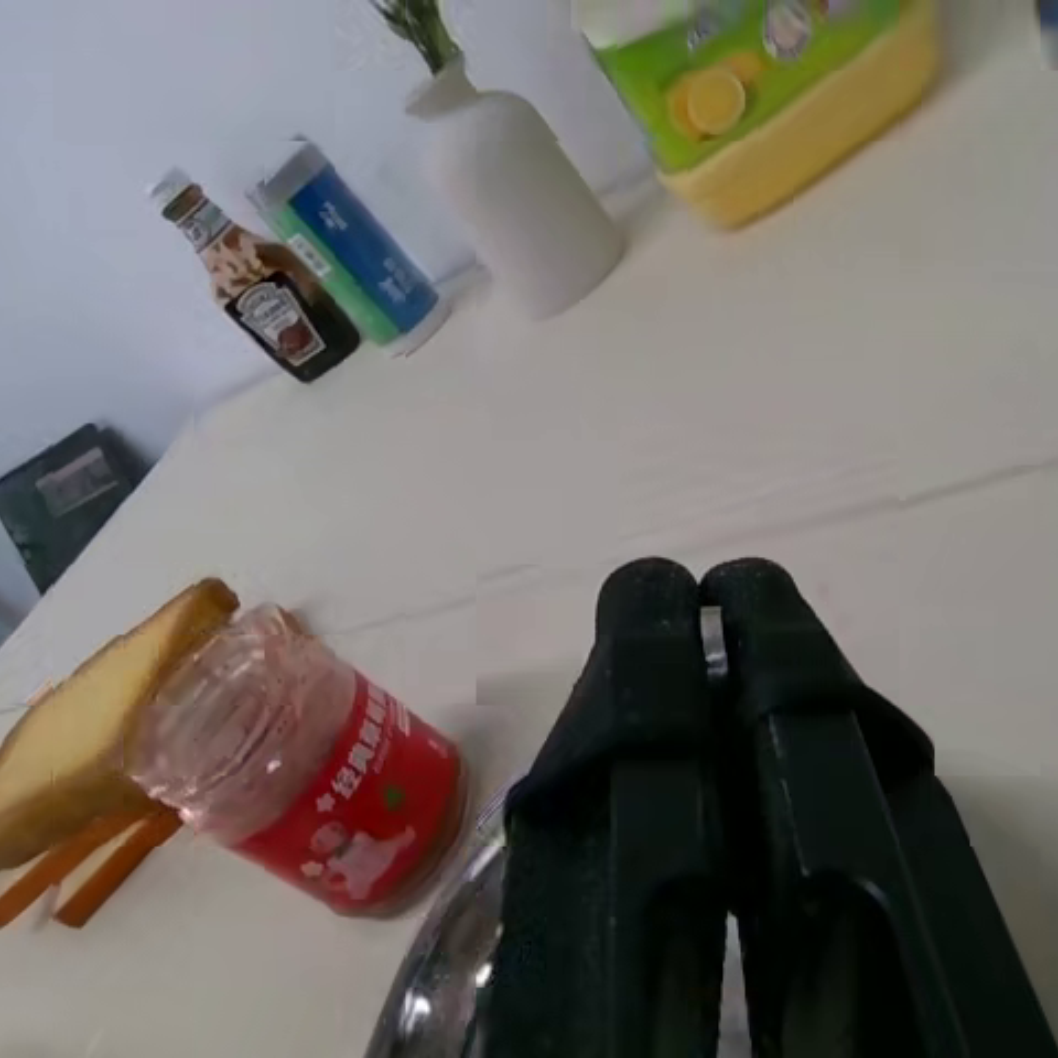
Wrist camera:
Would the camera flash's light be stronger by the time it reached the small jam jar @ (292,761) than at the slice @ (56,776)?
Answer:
Yes.
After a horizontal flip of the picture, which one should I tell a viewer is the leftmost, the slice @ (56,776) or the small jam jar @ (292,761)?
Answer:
The small jam jar.
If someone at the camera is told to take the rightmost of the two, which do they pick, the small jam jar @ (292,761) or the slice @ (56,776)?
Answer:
The small jam jar.
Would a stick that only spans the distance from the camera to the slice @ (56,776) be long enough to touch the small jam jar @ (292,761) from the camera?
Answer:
Yes.
